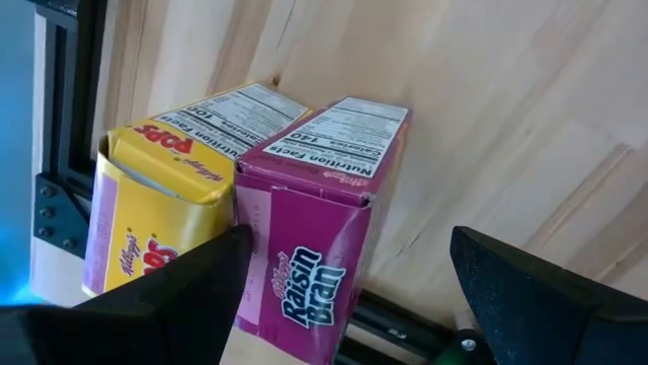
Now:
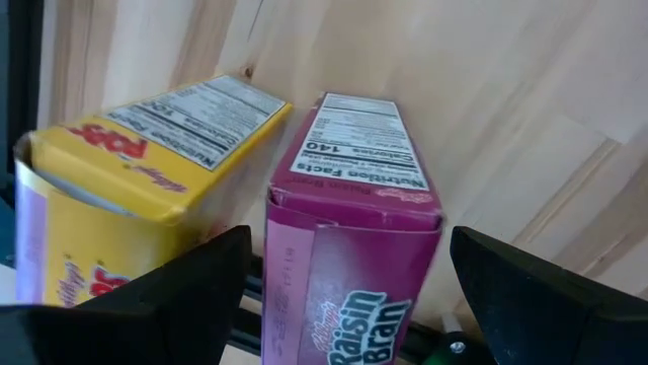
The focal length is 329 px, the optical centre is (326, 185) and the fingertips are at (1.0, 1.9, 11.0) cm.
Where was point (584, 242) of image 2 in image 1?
[601, 246]
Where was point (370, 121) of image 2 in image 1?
[368, 122]
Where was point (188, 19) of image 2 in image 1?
[224, 33]
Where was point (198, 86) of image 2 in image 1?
[232, 93]
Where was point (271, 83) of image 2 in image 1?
[297, 90]
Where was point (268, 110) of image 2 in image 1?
[293, 115]
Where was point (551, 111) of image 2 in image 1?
[562, 116]
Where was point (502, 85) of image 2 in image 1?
[513, 91]
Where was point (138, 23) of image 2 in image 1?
[181, 38]
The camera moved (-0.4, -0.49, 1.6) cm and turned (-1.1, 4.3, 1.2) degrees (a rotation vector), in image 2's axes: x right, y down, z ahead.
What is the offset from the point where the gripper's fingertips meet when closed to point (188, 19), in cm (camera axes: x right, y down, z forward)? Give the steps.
In image 1: (224, 33)
Lens distortion: small
With the camera's turn undone = (224, 33) rotated by (1.1, -4.3, -1.2) degrees = (192, 24)
Shift in y = 24 - 19 = 5 px, too small to triangulate
Estimated depth ≈ 17.4 cm
Right of the camera = (x - centre x) · depth / focal length = (188 - 326) · 17.4 / 329 = -7.3 cm
Down from the camera = (y - centre y) · depth / focal length = (19 - 185) · 17.4 / 329 = -8.8 cm
From the fingertips = (right, down, depth) - fingertips = (-7.3, -8.8, 17.4) - (1.0, 1.9, 11.0) = (-8.3, -10.7, 6.4) cm
If I closed now, would that point be between the fingertips? no
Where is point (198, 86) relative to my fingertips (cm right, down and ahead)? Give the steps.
In image 1: (232, 93)
Lens distortion: small
With the camera's turn undone = (232, 93) rotated by (1.1, -4.3, -1.2) degrees = (202, 86)
Shift in x = 202 - 198 = 4 px, too small to triangulate
Estimated depth ≈ 14.6 cm
Right of the camera = (x - centre x) · depth / focal length = (198 - 326) · 14.6 / 329 = -5.7 cm
Down from the camera = (y - centre y) · depth / focal length = (86 - 185) · 14.6 / 329 = -4.4 cm
From the fingertips = (right, down, depth) - fingertips = (-5.7, -4.4, 14.6) - (1.0, 1.9, 11.0) = (-6.7, -6.3, 3.6) cm
If I closed now, would that point be between the fingertips? no
